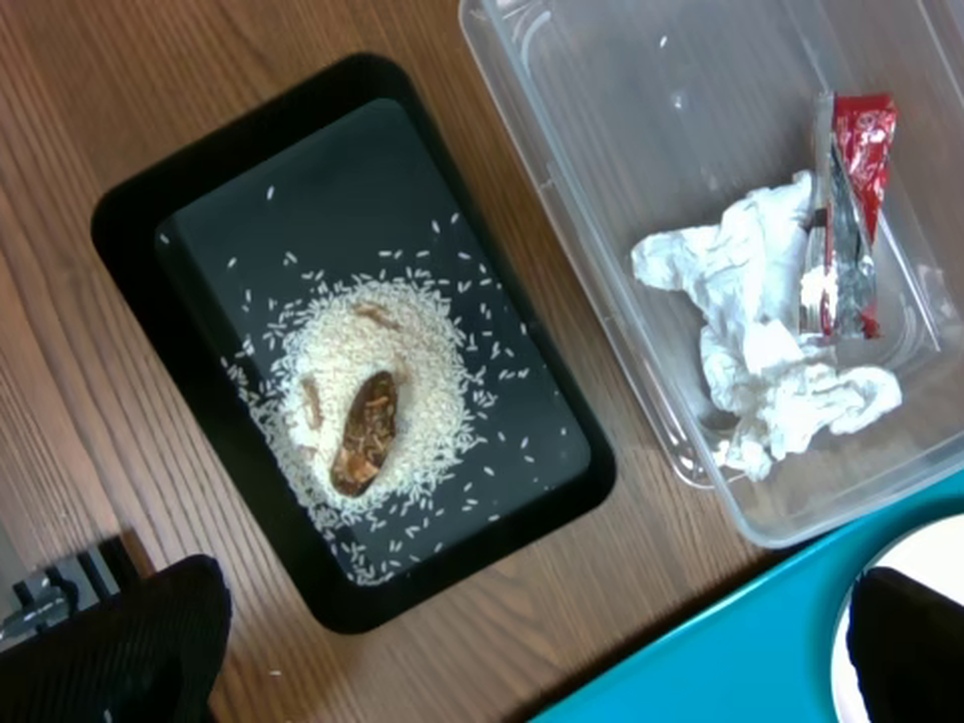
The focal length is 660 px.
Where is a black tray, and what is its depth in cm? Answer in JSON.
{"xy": [336, 147], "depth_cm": 36.8}
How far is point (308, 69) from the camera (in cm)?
36.5
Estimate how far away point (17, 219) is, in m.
0.366
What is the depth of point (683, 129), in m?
0.377
